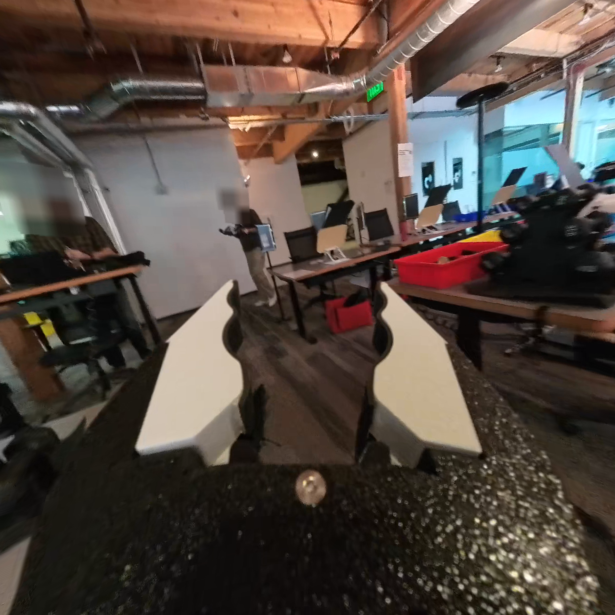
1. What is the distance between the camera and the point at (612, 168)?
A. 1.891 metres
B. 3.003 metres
A
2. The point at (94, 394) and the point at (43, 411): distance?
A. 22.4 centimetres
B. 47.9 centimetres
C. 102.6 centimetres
B
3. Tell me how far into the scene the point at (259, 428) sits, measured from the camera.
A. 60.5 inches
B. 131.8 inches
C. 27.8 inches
A
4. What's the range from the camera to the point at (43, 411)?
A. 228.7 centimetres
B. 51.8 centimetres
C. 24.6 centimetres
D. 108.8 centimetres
A
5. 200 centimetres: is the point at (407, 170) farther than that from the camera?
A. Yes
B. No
A
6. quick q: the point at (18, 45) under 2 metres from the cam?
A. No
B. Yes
A
